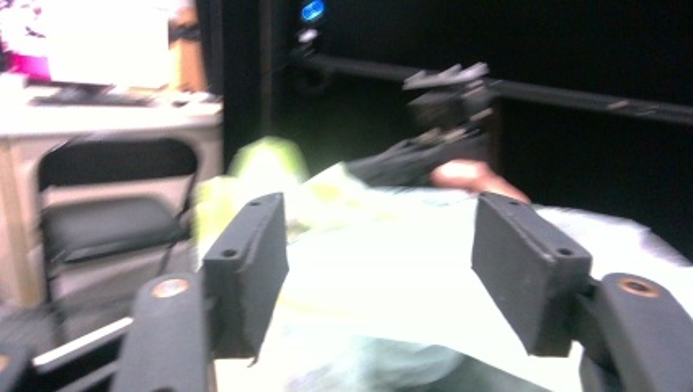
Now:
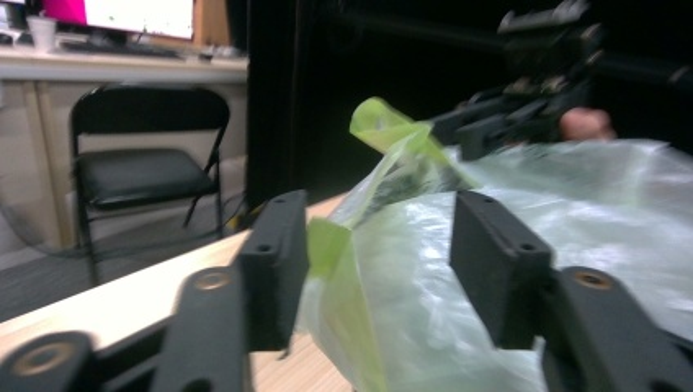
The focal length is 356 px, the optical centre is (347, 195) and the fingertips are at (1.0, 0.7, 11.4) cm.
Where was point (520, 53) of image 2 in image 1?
[428, 107]
